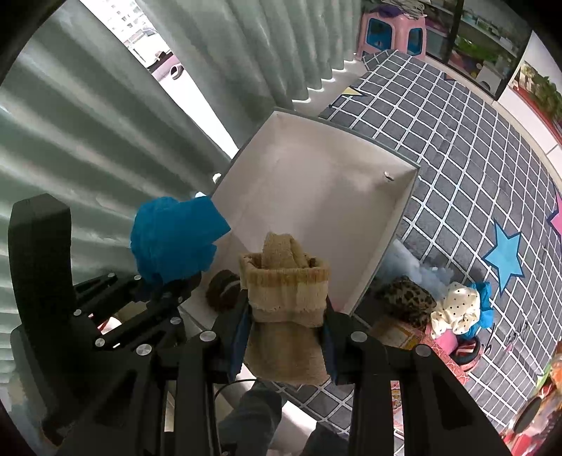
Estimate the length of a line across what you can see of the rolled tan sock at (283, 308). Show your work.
True size ≈ 3.5 cm
Edge pixels: (250, 308), (325, 309)
Apparent size = √((325 - 250)² + (309 - 308)²) = 75 px
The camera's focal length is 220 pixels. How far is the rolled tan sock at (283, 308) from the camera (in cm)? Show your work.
Depth = focal length × true size / apparent size = 220 × 3.5 / 75 = 10.3 cm
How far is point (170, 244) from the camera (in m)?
0.133
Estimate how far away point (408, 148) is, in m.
0.298
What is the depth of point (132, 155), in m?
0.547
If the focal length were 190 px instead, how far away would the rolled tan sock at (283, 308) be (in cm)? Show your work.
Depth = focal length × true size / apparent size = 190 × 3.5 / 75 = 8.9 cm
